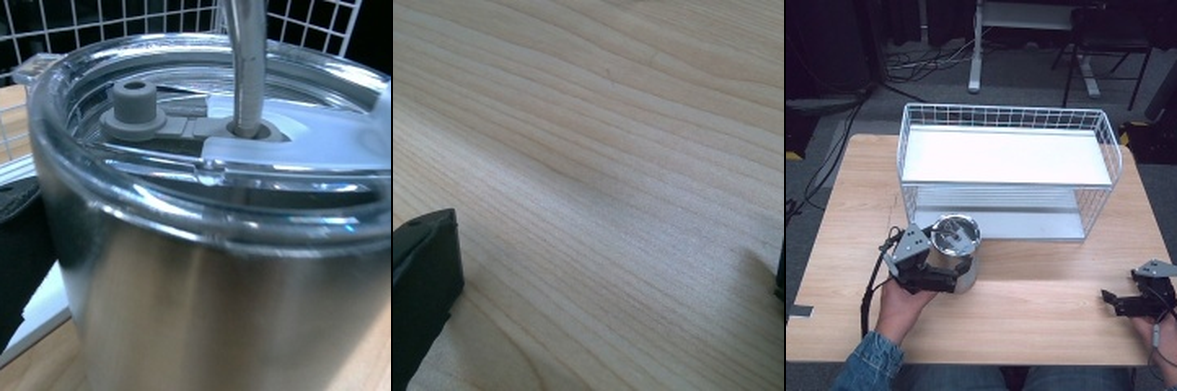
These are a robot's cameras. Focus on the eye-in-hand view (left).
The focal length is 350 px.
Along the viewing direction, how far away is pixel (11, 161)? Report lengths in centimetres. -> 29.8cm
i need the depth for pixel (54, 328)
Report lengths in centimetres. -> 19.7cm
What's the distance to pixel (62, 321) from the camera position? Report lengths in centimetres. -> 20.1cm
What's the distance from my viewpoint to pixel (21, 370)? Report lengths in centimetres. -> 18.1cm
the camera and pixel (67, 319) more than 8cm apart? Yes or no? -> yes
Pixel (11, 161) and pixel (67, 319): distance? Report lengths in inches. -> 6.2in
